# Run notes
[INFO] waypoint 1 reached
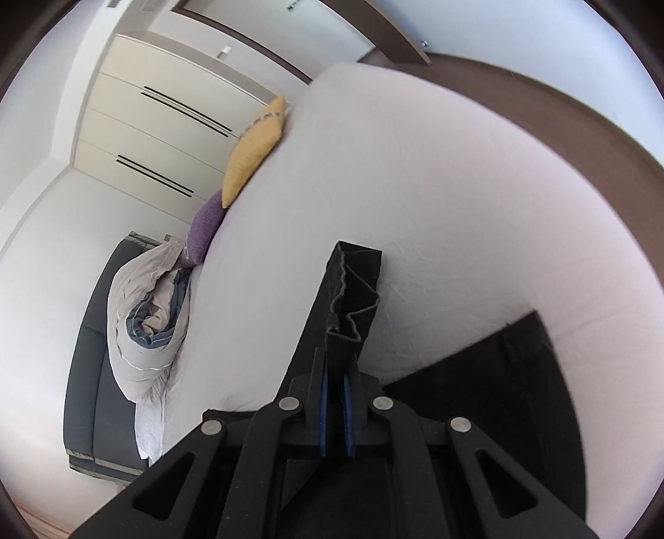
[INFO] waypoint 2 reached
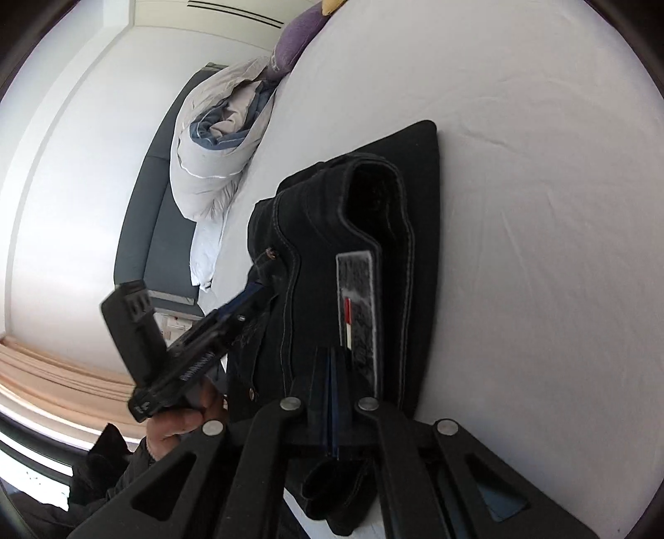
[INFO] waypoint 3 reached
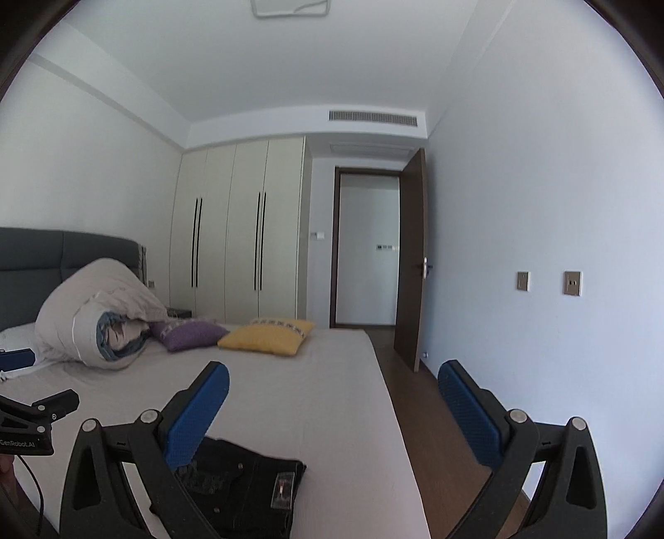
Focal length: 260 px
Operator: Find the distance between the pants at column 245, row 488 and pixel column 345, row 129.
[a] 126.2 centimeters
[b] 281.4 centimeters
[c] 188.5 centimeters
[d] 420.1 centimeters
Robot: [b] 281.4 centimeters
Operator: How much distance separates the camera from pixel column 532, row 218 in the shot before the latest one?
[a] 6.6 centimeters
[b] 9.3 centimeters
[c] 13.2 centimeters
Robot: [a] 6.6 centimeters
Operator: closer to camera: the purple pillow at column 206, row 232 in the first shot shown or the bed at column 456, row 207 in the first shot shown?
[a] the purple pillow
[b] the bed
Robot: [b] the bed
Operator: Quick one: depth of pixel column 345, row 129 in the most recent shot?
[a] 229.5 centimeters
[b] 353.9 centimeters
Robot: [a] 229.5 centimeters
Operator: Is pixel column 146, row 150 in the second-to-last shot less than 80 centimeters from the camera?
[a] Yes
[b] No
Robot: [b] No
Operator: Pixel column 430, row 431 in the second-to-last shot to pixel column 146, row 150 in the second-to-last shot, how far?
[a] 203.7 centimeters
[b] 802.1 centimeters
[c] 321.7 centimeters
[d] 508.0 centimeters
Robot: [a] 203.7 centimeters
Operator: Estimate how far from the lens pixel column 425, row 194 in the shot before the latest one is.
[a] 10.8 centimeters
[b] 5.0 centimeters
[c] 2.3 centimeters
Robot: [a] 10.8 centimeters
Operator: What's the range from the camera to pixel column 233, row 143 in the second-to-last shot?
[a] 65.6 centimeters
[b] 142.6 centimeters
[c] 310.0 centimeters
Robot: [a] 65.6 centimeters
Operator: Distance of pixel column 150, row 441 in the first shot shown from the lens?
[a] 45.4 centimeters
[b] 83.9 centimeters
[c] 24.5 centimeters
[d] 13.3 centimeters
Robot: [b] 83.9 centimeters
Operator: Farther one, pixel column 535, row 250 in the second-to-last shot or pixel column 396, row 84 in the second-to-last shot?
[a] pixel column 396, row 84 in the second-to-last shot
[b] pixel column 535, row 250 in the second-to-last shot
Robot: [a] pixel column 396, row 84 in the second-to-last shot
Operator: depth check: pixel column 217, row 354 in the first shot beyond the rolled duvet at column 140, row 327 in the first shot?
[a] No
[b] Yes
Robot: [a] No
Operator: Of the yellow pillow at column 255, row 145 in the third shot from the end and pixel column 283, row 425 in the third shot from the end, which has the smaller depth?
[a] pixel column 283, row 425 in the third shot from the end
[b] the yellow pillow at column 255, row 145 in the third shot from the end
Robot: [a] pixel column 283, row 425 in the third shot from the end
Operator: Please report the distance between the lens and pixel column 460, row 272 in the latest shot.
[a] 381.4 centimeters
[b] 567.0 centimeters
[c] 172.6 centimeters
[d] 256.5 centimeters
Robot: [c] 172.6 centimeters
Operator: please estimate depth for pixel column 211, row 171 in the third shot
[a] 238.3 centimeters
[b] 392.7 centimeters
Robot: [a] 238.3 centimeters
